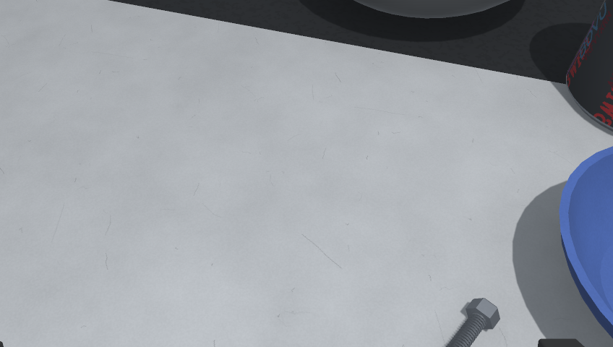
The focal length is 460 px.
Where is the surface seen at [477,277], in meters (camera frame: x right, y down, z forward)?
(0.066, 0.040, 0.178)

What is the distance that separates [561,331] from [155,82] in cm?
22.3

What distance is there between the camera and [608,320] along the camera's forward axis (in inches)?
5.29

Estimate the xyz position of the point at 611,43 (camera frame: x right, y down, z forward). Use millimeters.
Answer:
(139, -60, 211)

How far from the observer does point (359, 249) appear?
186mm

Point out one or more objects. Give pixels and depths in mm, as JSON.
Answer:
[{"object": "bolt", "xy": [476, 322], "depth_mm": 159}]

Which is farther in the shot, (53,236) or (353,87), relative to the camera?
(353,87)

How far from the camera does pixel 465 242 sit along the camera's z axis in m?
0.19

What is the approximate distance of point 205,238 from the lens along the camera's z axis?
0.19 metres

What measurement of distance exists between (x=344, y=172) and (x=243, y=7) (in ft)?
0.51

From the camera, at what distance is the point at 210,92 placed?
24.9cm

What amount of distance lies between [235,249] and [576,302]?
0.428 feet

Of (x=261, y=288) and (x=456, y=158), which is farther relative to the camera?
(x=456, y=158)

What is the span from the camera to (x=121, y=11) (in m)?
0.30

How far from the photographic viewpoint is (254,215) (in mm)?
197

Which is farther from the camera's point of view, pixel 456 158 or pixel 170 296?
pixel 456 158

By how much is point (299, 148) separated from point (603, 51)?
5.88 inches

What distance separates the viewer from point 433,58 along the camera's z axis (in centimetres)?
27.0
